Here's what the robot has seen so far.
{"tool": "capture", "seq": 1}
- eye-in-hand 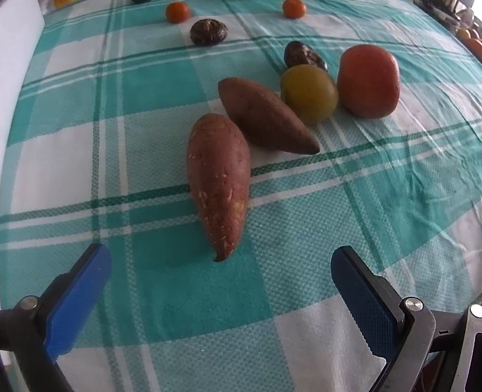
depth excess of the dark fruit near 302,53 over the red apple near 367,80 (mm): 39
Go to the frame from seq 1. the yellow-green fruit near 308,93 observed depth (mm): 184
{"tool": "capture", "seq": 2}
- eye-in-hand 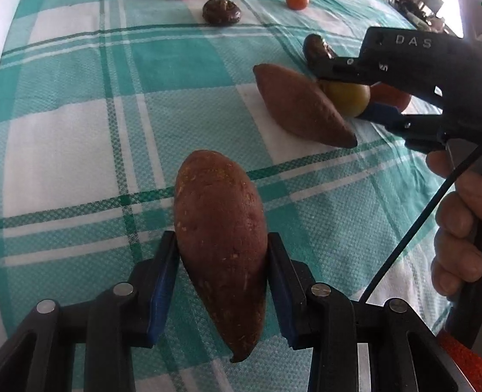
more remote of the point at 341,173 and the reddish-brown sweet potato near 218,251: point at 341,173
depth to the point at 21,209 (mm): 115
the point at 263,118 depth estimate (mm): 193
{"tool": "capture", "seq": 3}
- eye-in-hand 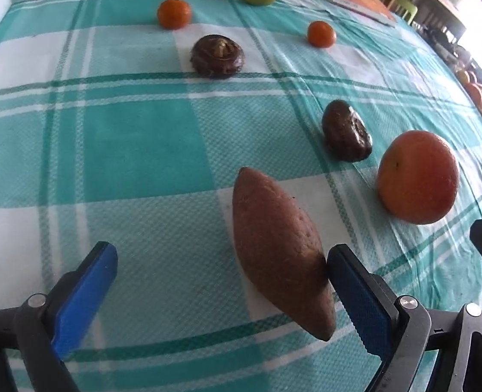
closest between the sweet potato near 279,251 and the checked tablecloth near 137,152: sweet potato
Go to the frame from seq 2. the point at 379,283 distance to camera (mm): 161
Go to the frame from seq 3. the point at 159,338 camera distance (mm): 111
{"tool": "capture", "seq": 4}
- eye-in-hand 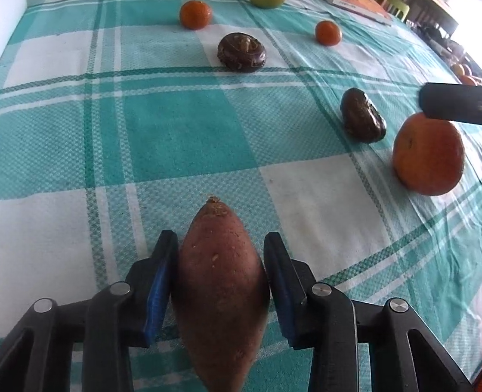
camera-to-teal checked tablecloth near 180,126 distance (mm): 161
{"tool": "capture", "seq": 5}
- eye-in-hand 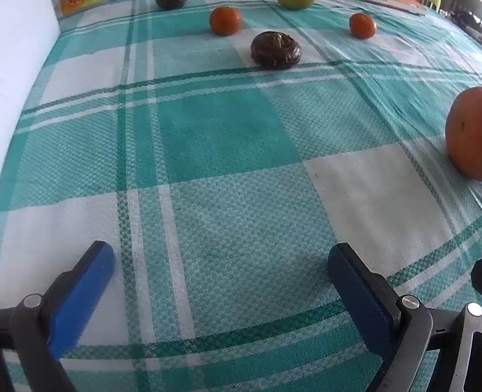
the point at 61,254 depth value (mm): 107
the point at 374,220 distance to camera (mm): 129
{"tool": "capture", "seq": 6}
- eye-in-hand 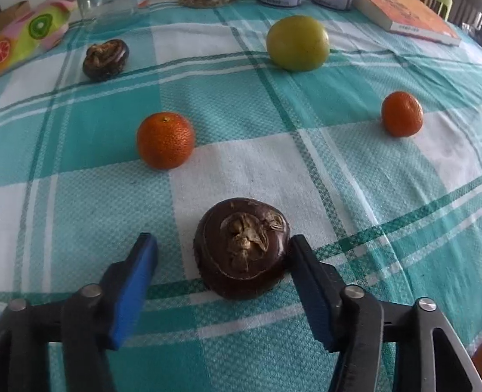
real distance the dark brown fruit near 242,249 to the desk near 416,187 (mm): 128
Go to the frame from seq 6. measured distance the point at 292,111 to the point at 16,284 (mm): 208
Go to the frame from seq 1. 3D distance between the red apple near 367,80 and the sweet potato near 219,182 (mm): 150
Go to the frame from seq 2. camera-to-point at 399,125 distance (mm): 185
